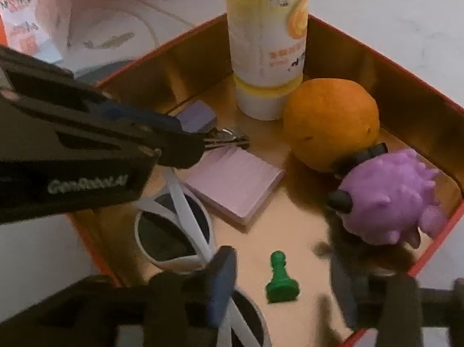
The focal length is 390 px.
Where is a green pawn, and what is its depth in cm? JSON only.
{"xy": [282, 288], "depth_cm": 18.0}
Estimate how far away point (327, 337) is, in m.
0.180
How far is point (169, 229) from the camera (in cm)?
19.5
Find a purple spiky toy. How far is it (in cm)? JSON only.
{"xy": [386, 200], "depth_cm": 16.8}
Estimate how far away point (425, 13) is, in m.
0.348
